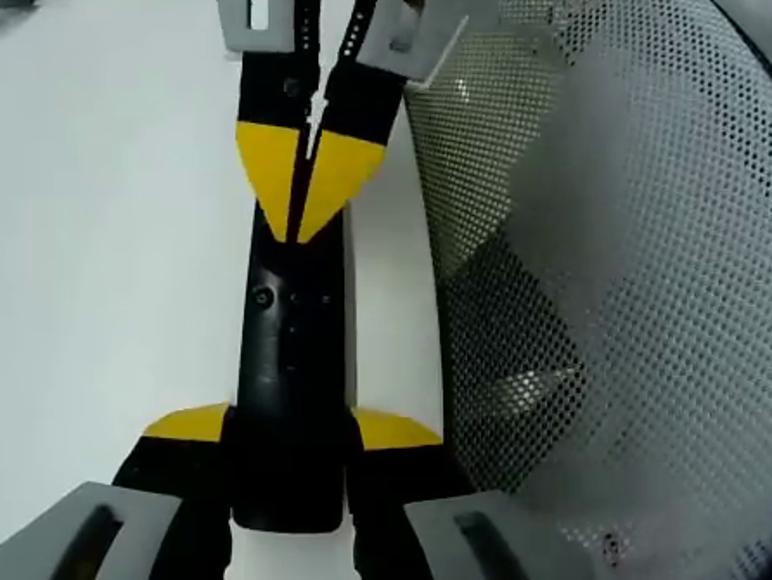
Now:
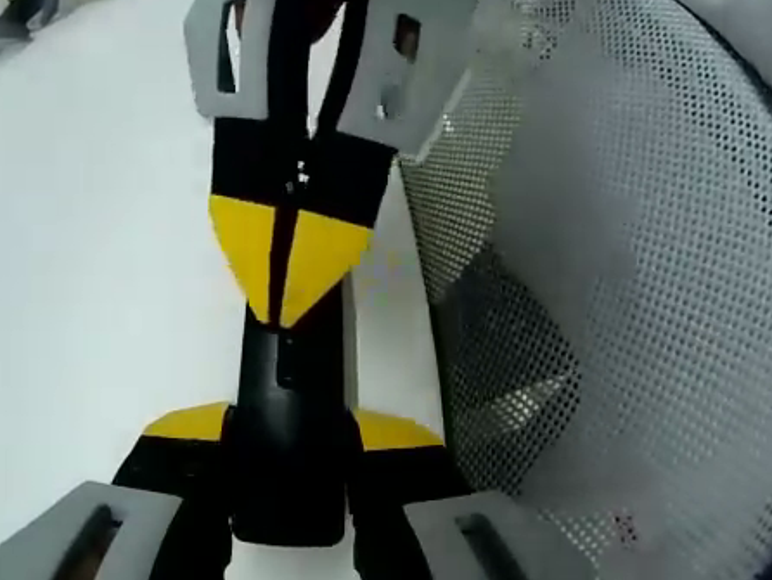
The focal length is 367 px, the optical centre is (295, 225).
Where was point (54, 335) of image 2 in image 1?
[55, 319]
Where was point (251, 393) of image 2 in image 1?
[252, 387]
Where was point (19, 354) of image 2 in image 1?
[22, 338]
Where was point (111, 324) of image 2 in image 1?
[112, 309]
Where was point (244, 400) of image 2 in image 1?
[245, 397]
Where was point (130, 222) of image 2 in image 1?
[132, 200]
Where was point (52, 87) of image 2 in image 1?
[56, 56]
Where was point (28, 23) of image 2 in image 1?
out of view
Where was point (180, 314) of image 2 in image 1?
[181, 299]
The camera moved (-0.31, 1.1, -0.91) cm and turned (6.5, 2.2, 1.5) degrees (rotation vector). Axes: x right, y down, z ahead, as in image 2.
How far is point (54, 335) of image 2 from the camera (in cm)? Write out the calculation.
Match in image 1: (55, 319)
Lens distortion: too large to triangulate
Depth ≈ 14.3 cm
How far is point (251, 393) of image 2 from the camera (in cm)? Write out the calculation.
Match in image 1: (252, 387)
Lens distortion: too large to triangulate
Depth ≈ 12.1 cm
